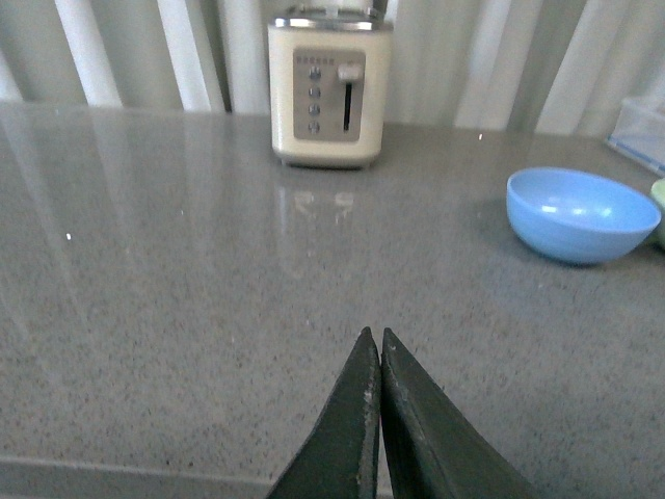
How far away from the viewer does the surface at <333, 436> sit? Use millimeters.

approximately 65 mm

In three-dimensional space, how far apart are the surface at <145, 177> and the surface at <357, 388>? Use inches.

approximately 20.9 in

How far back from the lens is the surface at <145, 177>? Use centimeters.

approximately 53.0 cm

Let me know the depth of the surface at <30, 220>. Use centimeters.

approximately 42.8 cm

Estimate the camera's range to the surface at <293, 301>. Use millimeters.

approximately 338 mm

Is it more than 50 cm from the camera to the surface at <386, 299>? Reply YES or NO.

NO

